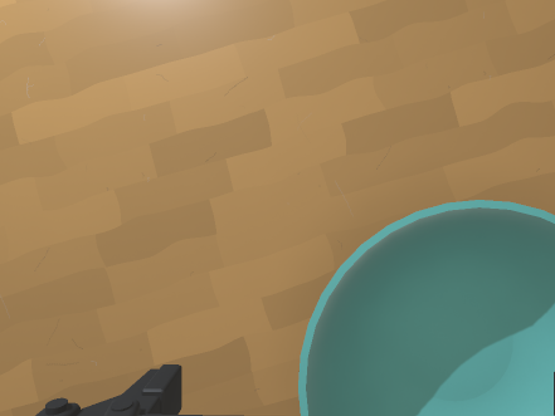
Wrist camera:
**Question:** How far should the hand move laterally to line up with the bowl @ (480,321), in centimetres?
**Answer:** 6.1 cm right

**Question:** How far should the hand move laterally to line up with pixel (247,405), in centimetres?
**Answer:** 5.2 cm left

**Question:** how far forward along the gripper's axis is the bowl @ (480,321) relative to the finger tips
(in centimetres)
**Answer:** 9.5 cm

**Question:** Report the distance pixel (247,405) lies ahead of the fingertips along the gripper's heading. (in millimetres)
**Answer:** 98 mm

